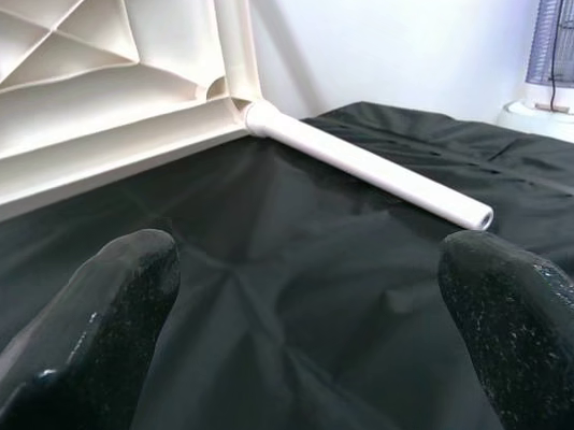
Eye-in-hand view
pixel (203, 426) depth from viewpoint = 23.1 centimetres.
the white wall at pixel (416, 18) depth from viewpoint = 82.2 centimetres.
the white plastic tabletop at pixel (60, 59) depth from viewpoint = 44.5 centimetres.
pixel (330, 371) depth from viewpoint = 25.6 centimetres.
